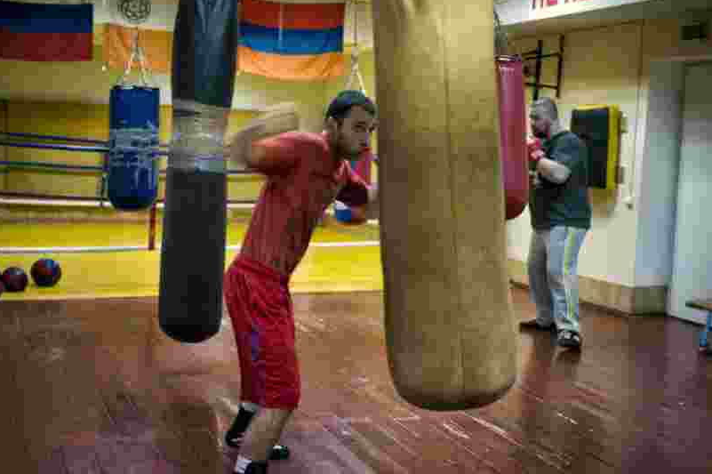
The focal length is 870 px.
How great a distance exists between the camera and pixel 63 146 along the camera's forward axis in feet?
22.6

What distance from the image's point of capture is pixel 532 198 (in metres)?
5.68

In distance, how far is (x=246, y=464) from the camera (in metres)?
2.69

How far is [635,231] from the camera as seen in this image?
670cm

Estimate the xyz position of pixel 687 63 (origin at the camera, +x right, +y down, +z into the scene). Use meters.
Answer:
(2.49, -1.30, 6.58)

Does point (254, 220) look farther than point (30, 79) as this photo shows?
No

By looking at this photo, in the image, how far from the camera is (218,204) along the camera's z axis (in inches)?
139

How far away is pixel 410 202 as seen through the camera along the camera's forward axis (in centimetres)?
202

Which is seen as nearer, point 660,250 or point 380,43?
point 380,43

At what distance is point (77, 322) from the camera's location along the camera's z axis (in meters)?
5.67

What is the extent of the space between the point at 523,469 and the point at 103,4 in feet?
23.2

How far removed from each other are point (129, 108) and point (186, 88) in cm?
268

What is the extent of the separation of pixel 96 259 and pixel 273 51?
2.64 metres

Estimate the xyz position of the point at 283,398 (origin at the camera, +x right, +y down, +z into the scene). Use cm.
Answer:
(-22, 50, 269)

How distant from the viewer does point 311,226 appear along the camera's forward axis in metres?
2.81

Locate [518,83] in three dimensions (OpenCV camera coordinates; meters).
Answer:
(0.74, -0.70, 3.97)

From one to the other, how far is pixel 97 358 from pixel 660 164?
435 centimetres

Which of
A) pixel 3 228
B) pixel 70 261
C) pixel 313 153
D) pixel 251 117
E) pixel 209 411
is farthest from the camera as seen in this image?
pixel 251 117

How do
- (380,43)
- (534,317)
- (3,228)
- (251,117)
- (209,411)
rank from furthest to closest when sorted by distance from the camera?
(251,117)
(3,228)
(534,317)
(209,411)
(380,43)

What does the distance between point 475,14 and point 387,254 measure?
23.6 inches

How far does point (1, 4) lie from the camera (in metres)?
7.54

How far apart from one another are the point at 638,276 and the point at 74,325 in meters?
4.16

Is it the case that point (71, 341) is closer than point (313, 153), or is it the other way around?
point (313, 153)
